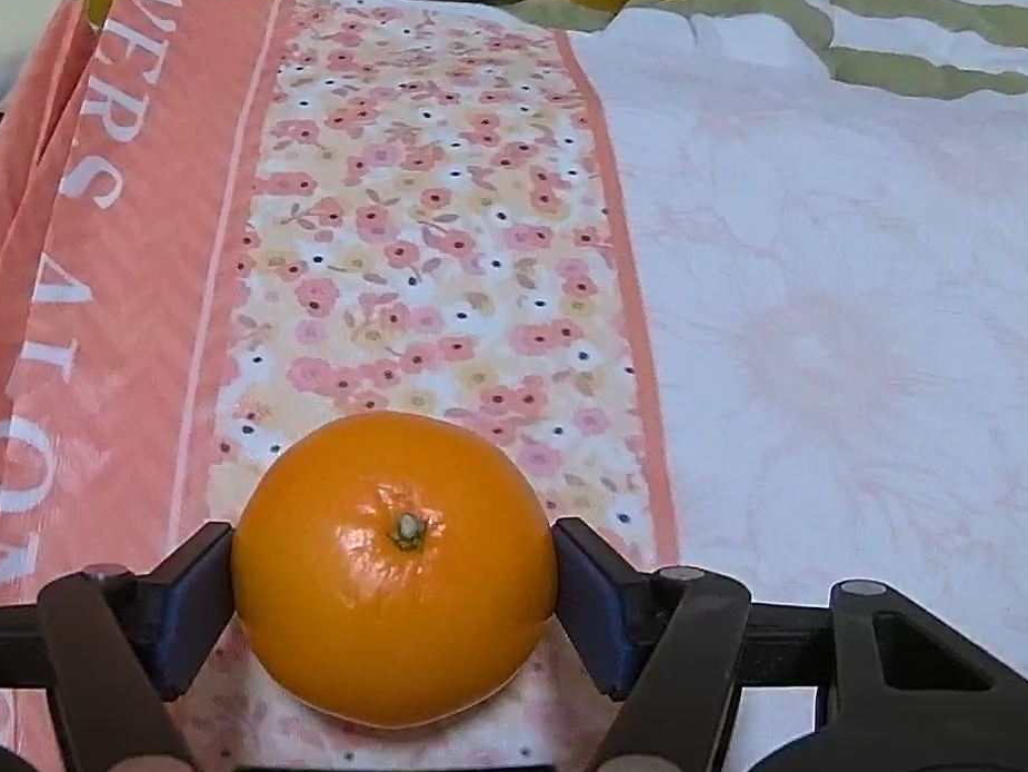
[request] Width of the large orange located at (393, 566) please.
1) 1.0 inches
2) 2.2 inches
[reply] 2
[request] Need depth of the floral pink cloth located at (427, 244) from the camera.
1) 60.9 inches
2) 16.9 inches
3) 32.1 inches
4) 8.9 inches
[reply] 4
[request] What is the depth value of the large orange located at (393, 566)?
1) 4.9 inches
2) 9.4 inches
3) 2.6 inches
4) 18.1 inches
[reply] 1
